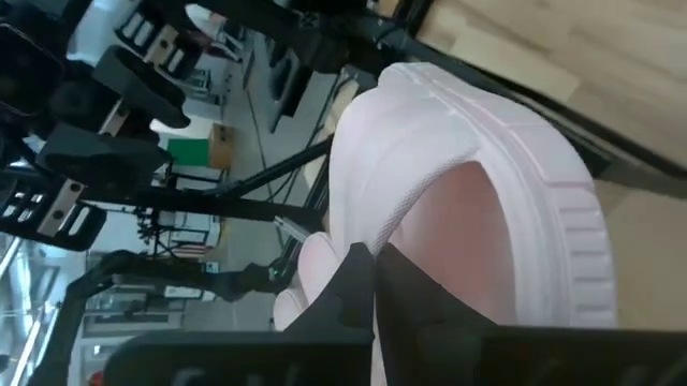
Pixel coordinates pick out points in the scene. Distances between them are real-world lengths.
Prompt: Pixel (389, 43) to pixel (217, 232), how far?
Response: Around 5673 millimeters.

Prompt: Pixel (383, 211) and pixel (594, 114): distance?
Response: Around 323 millimeters.

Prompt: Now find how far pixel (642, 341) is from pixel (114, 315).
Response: Around 6732 millimeters.

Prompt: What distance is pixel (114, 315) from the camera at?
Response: Around 5414 millimeters.

